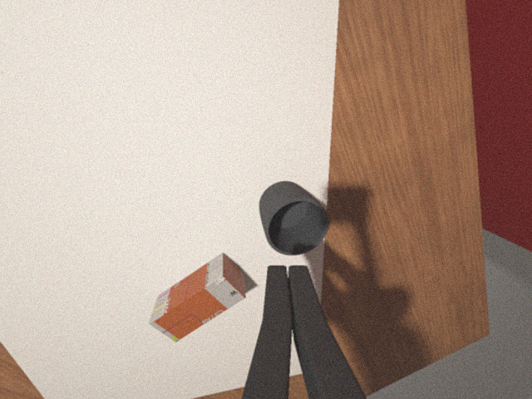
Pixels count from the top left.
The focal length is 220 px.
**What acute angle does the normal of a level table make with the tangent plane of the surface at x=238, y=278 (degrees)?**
0

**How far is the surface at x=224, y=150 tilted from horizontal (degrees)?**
0

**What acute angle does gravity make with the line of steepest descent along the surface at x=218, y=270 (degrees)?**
0

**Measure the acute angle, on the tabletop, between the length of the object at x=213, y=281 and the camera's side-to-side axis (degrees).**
33

